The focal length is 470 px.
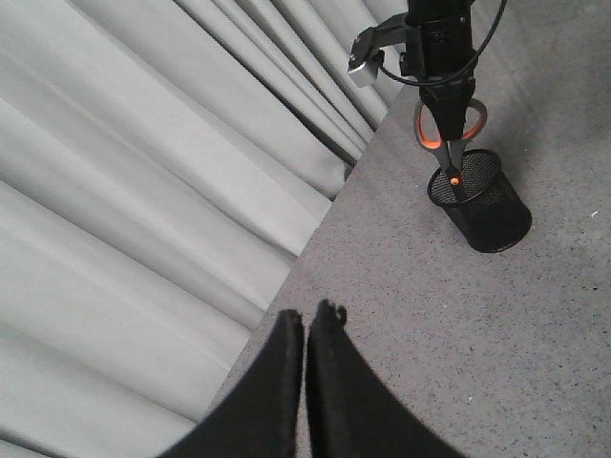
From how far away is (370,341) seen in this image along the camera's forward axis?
0.612 meters

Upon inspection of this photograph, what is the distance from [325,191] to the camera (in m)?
0.940

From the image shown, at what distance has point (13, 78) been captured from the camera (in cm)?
58.5

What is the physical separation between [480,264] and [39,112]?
22.75 inches

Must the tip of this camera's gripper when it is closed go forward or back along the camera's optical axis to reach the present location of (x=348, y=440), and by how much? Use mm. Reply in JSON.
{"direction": "back", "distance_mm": 52}

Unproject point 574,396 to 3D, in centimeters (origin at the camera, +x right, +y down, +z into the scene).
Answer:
(23.7, 16.5, 42.0)

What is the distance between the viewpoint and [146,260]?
2.283 ft

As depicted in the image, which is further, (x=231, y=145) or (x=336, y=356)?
(x=231, y=145)

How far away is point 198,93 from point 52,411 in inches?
19.42

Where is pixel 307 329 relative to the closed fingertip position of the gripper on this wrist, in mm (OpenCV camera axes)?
(3, 139, 559)

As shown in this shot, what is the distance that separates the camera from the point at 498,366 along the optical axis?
0.483 m

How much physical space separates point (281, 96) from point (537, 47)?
1.450 ft

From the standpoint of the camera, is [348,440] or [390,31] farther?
[390,31]

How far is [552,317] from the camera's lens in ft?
1.576

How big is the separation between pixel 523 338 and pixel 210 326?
45.0 centimetres

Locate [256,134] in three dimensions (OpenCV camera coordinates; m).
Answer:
(-0.089, -0.136, 0.840)

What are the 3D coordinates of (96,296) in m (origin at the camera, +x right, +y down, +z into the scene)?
(-0.282, 0.116, 0.640)

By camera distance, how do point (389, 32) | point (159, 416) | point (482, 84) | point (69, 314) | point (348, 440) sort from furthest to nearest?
point (482, 84), point (159, 416), point (69, 314), point (389, 32), point (348, 440)

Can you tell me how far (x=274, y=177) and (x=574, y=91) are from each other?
1.532 feet

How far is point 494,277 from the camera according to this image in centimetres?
55.6

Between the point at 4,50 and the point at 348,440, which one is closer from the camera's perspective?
the point at 348,440

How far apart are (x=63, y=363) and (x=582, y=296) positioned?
24.76 inches

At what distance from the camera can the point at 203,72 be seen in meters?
0.769

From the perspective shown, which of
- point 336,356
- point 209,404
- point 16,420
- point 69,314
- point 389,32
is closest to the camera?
point 336,356

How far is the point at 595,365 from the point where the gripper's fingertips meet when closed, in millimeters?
417

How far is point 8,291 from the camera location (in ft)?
1.960

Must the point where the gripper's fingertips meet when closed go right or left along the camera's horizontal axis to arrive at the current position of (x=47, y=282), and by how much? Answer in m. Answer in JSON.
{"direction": "left", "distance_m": 0.334}
